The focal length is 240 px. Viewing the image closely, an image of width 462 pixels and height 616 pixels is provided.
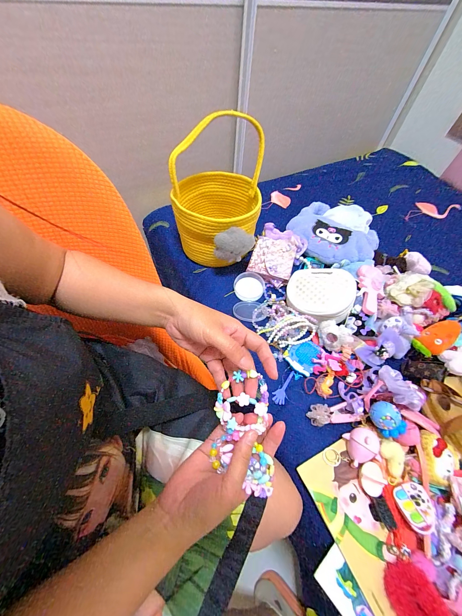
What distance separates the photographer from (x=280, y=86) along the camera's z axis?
32.19 inches

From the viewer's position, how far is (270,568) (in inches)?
28.47

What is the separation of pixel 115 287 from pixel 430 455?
0.580m

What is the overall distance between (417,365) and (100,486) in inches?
23.69

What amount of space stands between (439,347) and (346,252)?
1.010 feet

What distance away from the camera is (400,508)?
0.397 m

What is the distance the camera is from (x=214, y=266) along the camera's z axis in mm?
682

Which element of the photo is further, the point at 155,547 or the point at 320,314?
the point at 320,314

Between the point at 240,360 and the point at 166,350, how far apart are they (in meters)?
0.291

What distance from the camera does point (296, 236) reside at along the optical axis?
68.2cm

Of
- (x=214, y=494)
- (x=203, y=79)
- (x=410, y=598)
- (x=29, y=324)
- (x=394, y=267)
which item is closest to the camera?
(x=29, y=324)

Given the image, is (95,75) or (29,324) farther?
(95,75)

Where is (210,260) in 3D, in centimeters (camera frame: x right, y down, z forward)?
(-5.6, -13.1, 65.9)

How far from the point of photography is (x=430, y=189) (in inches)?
34.88

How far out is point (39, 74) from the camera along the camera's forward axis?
56.0 cm

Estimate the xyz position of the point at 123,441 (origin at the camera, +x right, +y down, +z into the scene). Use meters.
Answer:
(-0.149, 0.185, 0.334)

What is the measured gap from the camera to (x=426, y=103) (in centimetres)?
97.4

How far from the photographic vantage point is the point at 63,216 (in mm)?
367

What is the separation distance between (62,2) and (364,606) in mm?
1196

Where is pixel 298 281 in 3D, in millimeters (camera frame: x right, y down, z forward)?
(166, -66, 593)

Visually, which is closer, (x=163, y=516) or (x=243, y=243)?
(x=163, y=516)

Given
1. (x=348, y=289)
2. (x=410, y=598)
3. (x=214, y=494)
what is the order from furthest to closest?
(x=348, y=289)
(x=410, y=598)
(x=214, y=494)

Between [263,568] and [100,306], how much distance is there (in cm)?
92.1
